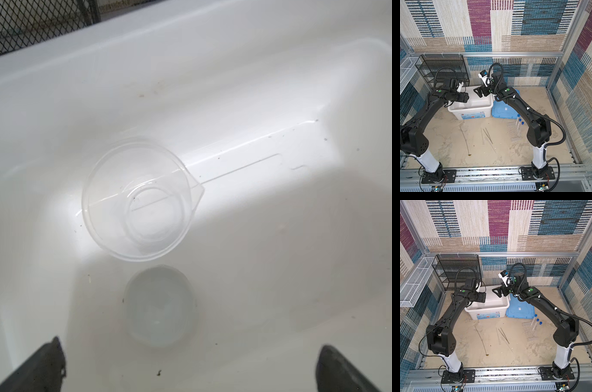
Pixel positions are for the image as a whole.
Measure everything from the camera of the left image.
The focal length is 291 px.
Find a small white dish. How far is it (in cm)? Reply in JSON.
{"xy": [160, 305], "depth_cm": 25.5}
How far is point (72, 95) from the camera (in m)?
0.16
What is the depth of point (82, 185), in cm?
24.8
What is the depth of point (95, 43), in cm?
13.5
